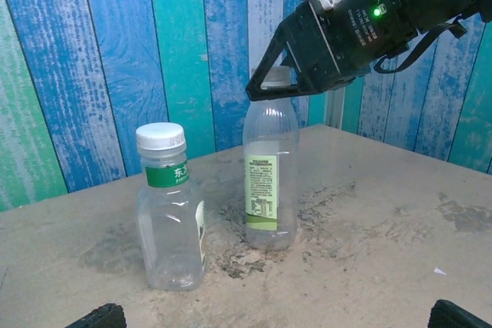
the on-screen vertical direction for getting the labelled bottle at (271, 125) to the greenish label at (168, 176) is down
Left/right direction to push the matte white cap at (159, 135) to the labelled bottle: right.
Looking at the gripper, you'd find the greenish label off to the left in this shot.
